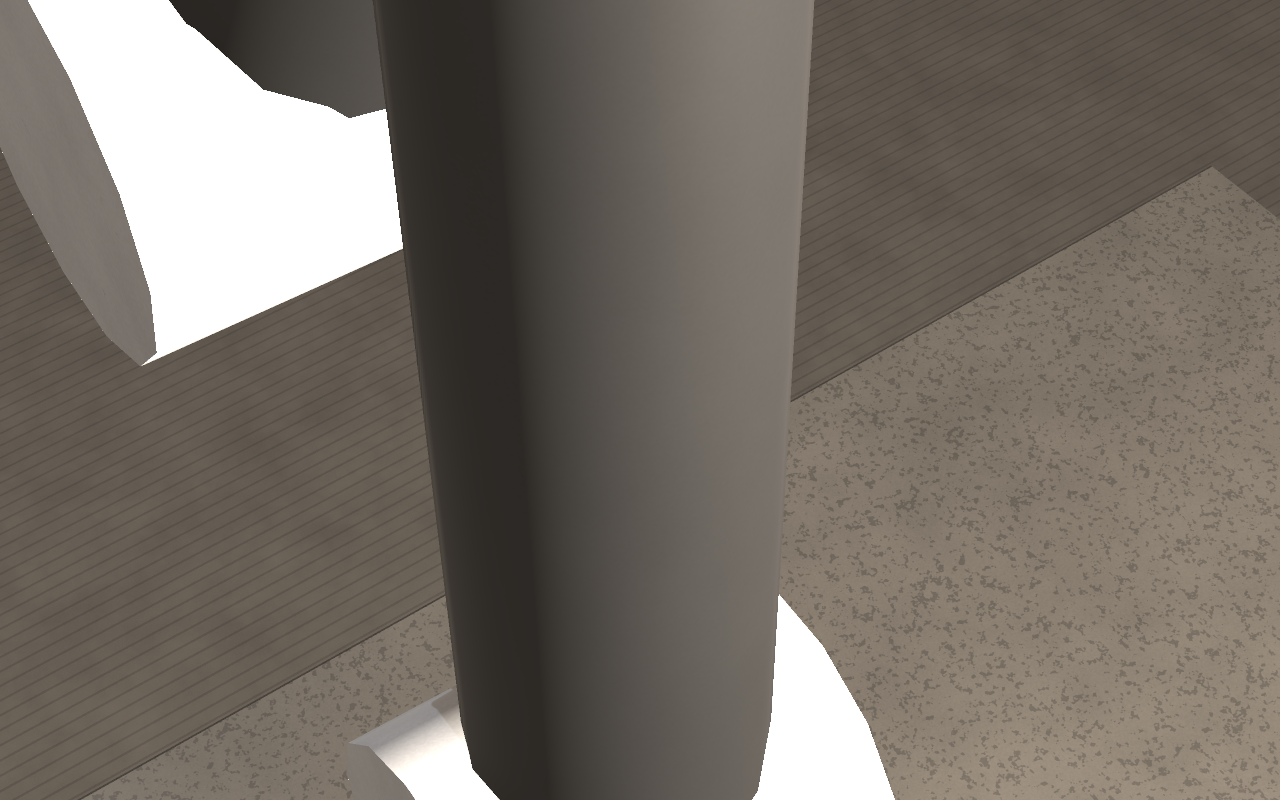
Input: Which is farther away in this picture, pixel x=244, y=247 or pixel x=1245, y=702?
Output: Pixel x=1245, y=702
Input: Which is farther away in this picture, pixel x=435, y=300 or pixel x=383, y=796?
Output: Pixel x=383, y=796
Input: Which is farther away in this picture, pixel x=689, y=682 or pixel x=243, y=421?
Output: Pixel x=243, y=421
Input: how far is pixel x=243, y=421 from pixel x=1245, y=702 in real life
Report lengths in cm.
Output: Roughly 130.1 centimetres
